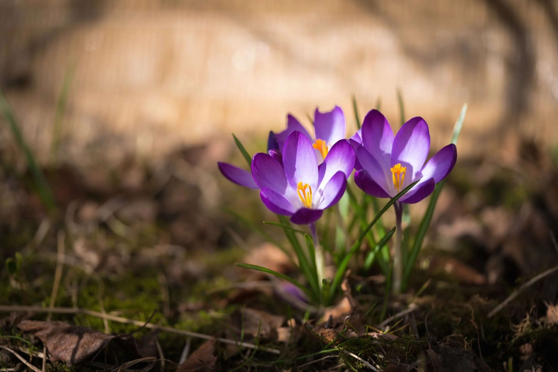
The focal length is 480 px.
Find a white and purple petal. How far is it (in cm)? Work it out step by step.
Location: (411, 147)
Endpoints: (404, 186), (416, 116)
Size in pixels = sqrt((416 - 404)^2 + (186 - 116)^2) = 71 px
Actual size: about 3.4 cm
Depth = focal length * actual size / size in pixels = 480 * 3.4 / 71 = 23.0 cm
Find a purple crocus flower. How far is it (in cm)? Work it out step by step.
Location: (399, 159)
Endpoints: (351, 142), (447, 174)
Size in pixels = sqrt((447 - 351)^2 + (174 - 142)^2) = 101 px
Actual size: about 4.8 cm
Depth = focal length * actual size / size in pixels = 480 * 4.8 / 101 = 22.8 cm
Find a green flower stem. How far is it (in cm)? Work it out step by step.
Location: (398, 249)
Endpoints: (397, 294), (398, 201)
Size in pixels = sqrt((398 - 397)^2 + (294 - 201)^2) = 93 px
Actual size: about 5.0 cm
Depth = focal length * actual size / size in pixels = 480 * 5.0 / 93 = 25.8 cm
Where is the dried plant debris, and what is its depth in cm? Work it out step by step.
Location: (67, 340)
Endpoints: (17, 326), (101, 348)
Size in pixels = sqrt((101 - 17)^2 + (348 - 326)^2) = 87 px
Actual size: about 4.4 cm
Depth = focal length * actual size / size in pixels = 480 * 4.4 / 87 = 24.3 cm
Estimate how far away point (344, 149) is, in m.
0.212
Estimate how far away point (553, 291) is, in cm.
26.0
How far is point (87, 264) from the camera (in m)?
0.331
